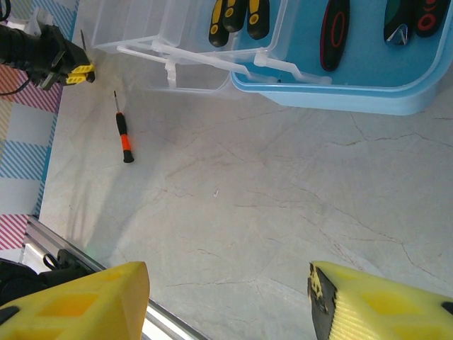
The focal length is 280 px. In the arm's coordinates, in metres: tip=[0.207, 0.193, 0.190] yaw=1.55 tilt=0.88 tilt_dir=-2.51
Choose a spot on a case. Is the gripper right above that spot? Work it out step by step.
Case: at (354, 99)
Going straight down, the gripper lands at: (352, 245)
Offset right in the picture ≈ 0.025 m
Offset up in the picture ≈ 0.103 m
Picture right, in the arm's axes = (cos(yaw), sin(yaw)) = (cos(1.55), sin(1.55)) = (0.021, 1.000)
Picture up, in the arm's axes = (-sin(yaw), cos(yaw)) = (-1.000, 0.021)
Move = offset right × picture right + offset up × picture up = 0.025 × (0.021, 1.000) + 0.103 × (-1.000, 0.021) = (-0.102, 0.027) m
New position = tip + move = (0.207, 0.193) + (-0.102, 0.027) = (0.105, 0.220) m
Distance to move = √((-0.102)² + 0.027²) = 0.106 m
Lined up (within 0.02 m)? 0.106 ≥ 0.02, so no
